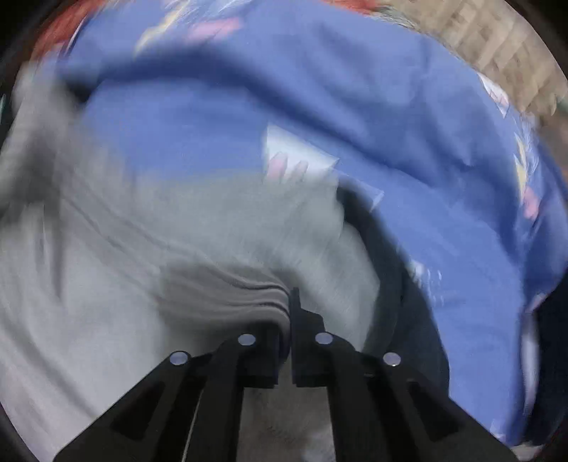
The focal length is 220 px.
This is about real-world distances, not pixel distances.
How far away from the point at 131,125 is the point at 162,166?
0.354 feet

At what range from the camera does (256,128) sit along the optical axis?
0.770 ft

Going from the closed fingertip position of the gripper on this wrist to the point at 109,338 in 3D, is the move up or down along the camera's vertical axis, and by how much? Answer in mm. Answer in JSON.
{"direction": "down", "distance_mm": 31}

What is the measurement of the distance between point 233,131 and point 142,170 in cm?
11.2

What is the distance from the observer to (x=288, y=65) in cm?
23.1

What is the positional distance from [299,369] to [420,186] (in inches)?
11.90

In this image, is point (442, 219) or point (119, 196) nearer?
point (119, 196)

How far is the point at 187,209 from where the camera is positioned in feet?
0.55

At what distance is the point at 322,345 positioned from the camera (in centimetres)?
7.3

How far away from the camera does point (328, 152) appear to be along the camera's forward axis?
0.25 metres

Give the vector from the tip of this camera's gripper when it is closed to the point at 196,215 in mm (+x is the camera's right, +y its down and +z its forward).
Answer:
(-72, -57, 35)

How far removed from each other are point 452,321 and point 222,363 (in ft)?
0.85

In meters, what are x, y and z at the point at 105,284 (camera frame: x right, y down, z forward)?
(-0.143, 0.034, 0.127)

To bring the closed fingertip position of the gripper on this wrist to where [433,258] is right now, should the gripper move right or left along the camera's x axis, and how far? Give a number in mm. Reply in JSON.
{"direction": "right", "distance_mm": 182}

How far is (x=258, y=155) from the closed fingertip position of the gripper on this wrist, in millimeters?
155

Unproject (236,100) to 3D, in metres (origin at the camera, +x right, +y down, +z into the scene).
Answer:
(-0.065, -0.193, 0.248)

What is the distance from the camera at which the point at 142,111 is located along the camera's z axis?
0.695 ft

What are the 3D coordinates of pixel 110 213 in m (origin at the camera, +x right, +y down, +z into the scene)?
(-0.157, -0.025, 0.149)

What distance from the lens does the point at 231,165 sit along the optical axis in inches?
7.91

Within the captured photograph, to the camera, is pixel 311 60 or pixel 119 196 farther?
pixel 311 60

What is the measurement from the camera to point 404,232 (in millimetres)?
229

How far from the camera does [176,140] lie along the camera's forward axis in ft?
0.67

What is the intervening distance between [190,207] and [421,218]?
0.27 m

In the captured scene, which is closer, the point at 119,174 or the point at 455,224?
the point at 119,174

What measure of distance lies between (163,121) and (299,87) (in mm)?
186
